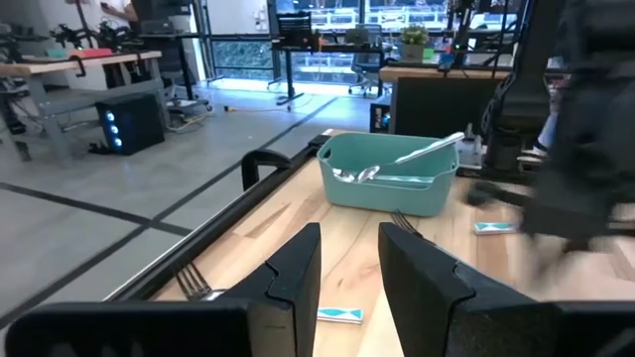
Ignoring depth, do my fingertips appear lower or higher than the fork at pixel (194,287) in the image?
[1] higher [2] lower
1
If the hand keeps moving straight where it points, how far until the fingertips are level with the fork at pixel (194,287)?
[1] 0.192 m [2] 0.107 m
1
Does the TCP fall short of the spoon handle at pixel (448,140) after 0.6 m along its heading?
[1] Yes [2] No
2
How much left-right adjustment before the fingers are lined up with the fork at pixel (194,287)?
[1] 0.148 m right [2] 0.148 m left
2
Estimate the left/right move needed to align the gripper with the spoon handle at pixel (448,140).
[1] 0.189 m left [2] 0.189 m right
2
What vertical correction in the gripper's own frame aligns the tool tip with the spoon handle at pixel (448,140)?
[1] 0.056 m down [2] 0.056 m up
1
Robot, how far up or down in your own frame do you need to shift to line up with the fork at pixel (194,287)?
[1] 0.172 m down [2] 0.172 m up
1
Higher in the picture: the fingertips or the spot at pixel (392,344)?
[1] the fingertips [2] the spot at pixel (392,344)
1
